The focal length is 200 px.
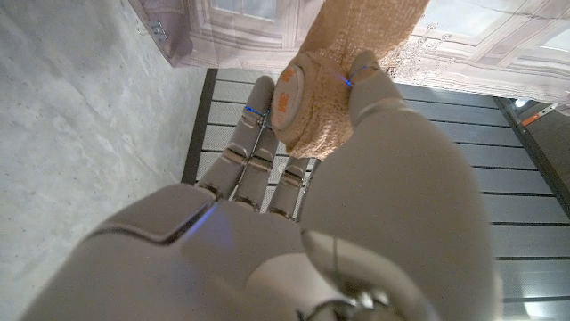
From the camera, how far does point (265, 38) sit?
1.809 feet

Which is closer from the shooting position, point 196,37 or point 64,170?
point 64,170

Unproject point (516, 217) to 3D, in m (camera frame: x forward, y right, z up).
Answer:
(1.396, 1.607, -0.323)

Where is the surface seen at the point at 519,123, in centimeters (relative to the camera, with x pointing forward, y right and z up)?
(173.7, 203.1, 35.8)

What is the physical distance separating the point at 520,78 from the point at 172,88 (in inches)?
53.61

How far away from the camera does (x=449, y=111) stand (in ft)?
5.662

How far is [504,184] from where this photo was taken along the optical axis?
1.499m

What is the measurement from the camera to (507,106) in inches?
71.95

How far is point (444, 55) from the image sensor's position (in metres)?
0.593

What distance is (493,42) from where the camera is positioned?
53.6 centimetres

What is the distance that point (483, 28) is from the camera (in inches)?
19.80

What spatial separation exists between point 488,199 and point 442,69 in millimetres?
1331

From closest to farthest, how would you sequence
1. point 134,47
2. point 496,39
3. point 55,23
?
point 55,23
point 496,39
point 134,47

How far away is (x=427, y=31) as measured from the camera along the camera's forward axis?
0.534 metres

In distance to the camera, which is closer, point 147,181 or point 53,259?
point 53,259

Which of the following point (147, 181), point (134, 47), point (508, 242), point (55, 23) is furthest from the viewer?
point (508, 242)

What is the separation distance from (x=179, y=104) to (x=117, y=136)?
489 mm

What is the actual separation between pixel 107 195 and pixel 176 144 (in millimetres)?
518

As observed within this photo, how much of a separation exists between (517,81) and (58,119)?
129.4 cm

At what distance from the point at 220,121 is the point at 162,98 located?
455mm

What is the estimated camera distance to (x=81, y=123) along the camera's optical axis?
51.3 cm

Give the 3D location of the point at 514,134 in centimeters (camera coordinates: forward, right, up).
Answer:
(173.9, 198.6, 27.1)

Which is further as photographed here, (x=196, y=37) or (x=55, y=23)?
(x=196, y=37)
